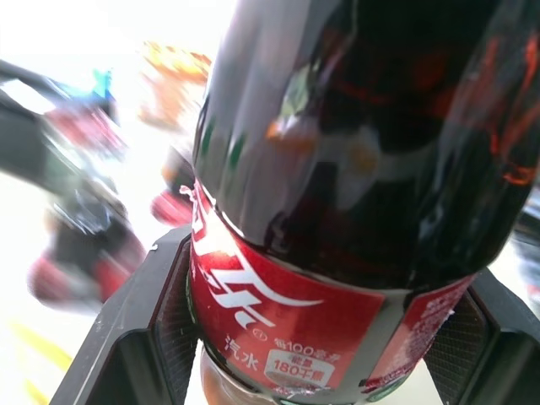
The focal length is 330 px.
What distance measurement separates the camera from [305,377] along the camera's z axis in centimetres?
6.0

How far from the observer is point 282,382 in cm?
6.2

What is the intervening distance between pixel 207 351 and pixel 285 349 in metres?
0.022

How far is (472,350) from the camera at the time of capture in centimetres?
6.3

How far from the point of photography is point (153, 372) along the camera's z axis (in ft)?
0.201

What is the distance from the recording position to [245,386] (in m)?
0.066

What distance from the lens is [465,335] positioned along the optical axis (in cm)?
6.5

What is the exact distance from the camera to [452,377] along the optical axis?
6.7cm

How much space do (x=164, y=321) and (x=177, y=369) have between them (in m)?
0.012

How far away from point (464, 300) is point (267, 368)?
4.1 centimetres

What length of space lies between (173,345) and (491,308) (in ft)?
0.201

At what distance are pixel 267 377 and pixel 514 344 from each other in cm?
4.5

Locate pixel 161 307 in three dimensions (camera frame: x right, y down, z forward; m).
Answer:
(-0.020, 0.019, 0.061)

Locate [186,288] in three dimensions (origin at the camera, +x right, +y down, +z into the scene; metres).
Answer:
(-0.018, 0.018, 0.071)

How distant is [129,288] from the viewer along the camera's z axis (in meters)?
0.066

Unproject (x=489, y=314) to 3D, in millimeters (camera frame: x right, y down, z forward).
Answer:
(41, 21, 61)

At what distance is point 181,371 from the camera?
0.223 feet
